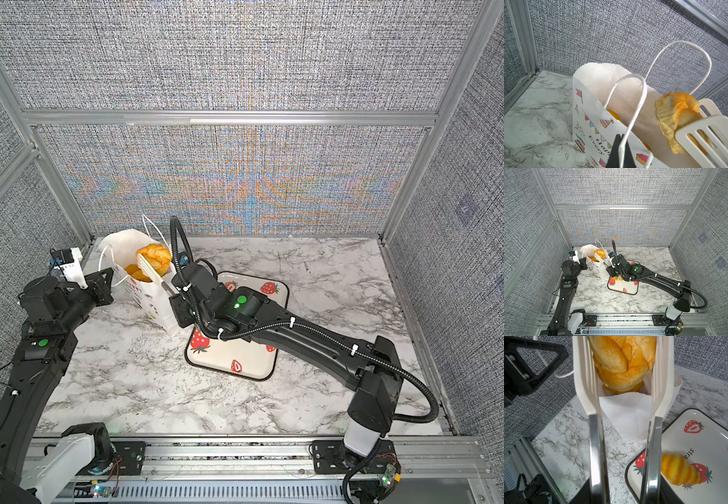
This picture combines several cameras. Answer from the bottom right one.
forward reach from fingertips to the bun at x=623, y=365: 4.8 centimeters
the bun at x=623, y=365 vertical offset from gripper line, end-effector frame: up: 9.0 centimeters
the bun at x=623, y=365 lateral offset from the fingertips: left: 1.0 centimeters
